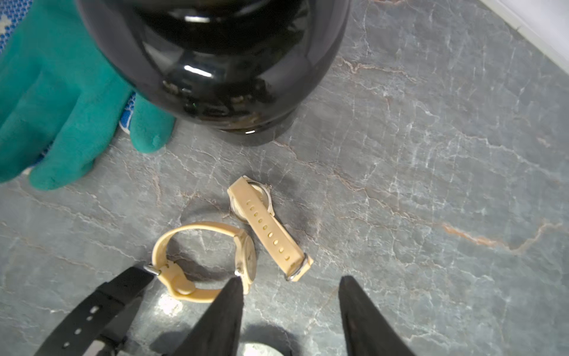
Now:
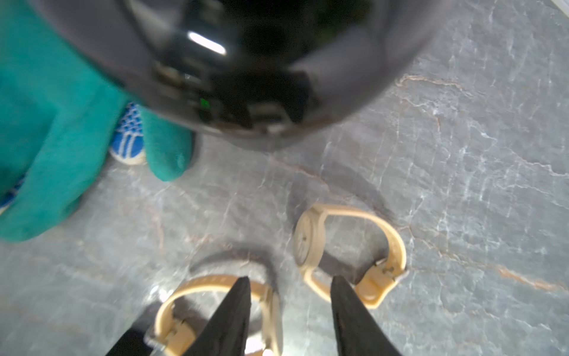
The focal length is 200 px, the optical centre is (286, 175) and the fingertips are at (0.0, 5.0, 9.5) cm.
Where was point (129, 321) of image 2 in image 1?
[131, 260]
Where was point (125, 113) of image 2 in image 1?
[132, 96]
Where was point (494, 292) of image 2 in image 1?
[441, 246]
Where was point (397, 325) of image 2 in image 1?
[356, 272]
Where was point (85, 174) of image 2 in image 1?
[100, 140]
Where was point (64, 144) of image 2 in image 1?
[85, 117]
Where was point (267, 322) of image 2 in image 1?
[238, 250]
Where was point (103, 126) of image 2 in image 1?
[115, 104]
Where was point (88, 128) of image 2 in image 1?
[104, 105]
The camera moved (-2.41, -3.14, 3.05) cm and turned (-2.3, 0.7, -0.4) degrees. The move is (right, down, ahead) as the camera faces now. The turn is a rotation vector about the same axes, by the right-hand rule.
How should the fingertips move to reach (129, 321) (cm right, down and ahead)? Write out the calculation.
Same point in image 1: (131, 260)
Lens distortion: small
Corrected for the turn = (131, 260) rotated by (2.3, -0.7, 0.4) degrees = (129, 250)
Shift in y = 250 - 321 = -71 px
Pixels from centre = 250 - 175 = 75 px
Depth = (focal length * move down - pixels from centre * move ahead) / shift = (200 * (-3.14) - 75 * 3.05) / (-71) = (-628 - 228.75) / (-71) = -856.75 / (-71) = 12.1 cm
Right of the camera ≈ -9.6 cm
Down from the camera ≈ 8.3 cm
Offset = (right, down, depth) - fingertips = (-9.6, 8.3, 12.1) - (0.0, 5.0, 9.5) = (-9.6, 3.3, 2.6) cm
Between the fingers? no
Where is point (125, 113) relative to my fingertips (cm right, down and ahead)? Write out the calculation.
Same point in image 1: (132, 96)
Lens distortion: small, but non-square pixels can throw off triangulation
Estimated depth ≈ 11.9 cm
Right of the camera ≈ -9.7 cm
Down from the camera ≈ -3.4 cm
Offset = (right, down, depth) - fingertips = (-9.7, -3.4, 11.9) - (0.0, 5.0, 9.5) = (-9.7, -8.4, 2.4) cm
Between the fingers? no
